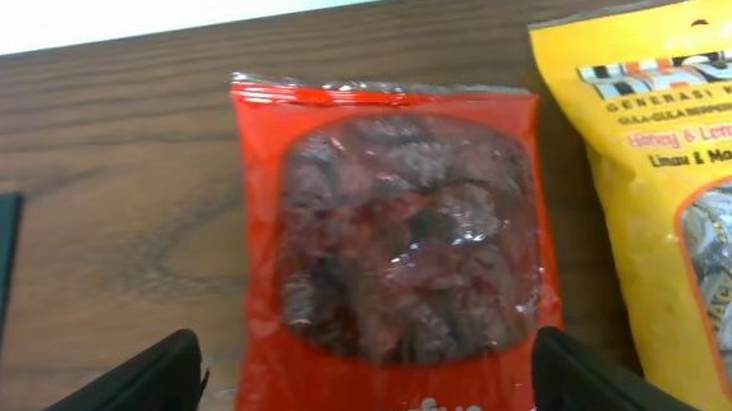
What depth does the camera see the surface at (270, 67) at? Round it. 18 centimeters.
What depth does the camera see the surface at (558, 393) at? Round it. 8 centimeters.
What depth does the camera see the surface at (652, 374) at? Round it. 13 centimeters.
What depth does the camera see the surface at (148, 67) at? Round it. 18 centimeters.
